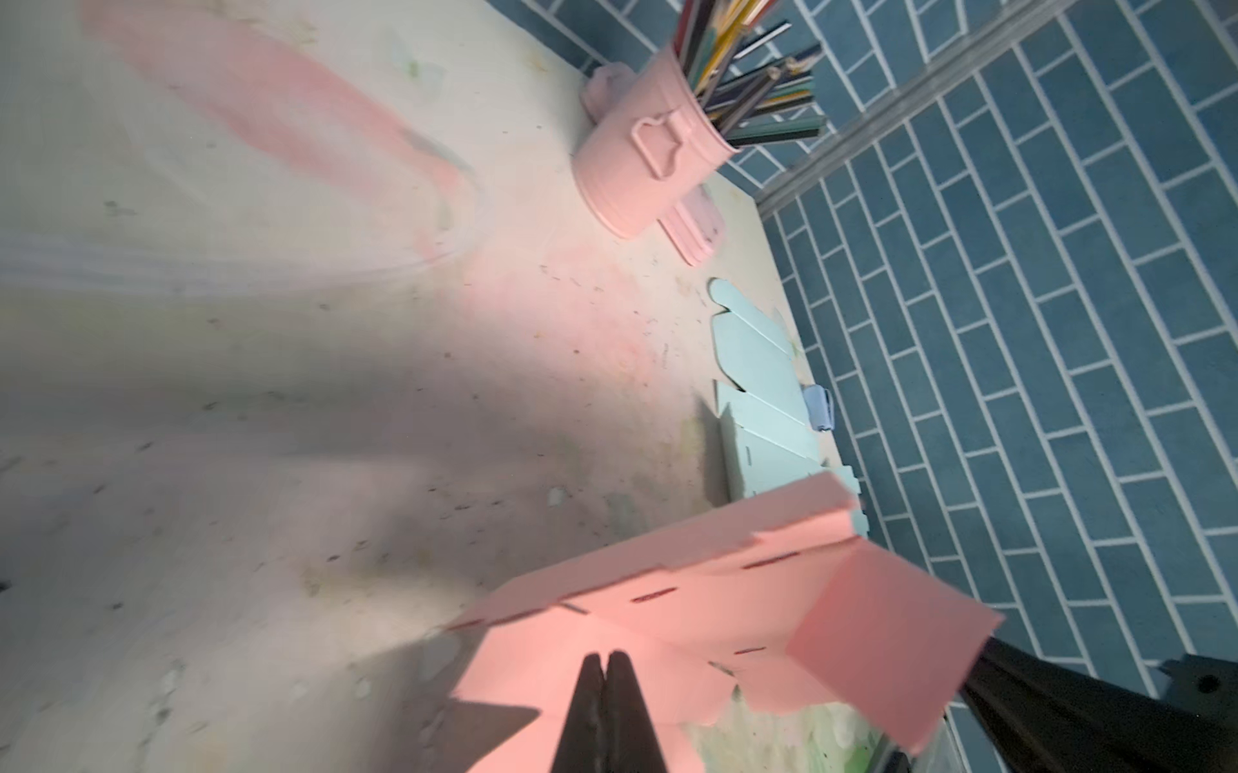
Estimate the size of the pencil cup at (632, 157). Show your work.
Real span ≈ 11.5 cm
Edges: (584, 198), (697, 103)
Apparent span = √((697 − 584)² + (198 − 103)²) = 148 px
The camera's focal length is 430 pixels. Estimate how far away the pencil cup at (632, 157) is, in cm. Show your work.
Depth = focal length × real span / apparent span = 430 × 11.5 / 148 = 33.4 cm
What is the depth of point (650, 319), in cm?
40.7
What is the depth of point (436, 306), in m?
0.254
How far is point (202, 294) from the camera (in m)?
0.181
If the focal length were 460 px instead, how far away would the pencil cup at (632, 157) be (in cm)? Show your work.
Depth = focal length × real span / apparent span = 460 × 11.5 / 148 = 35.7 cm
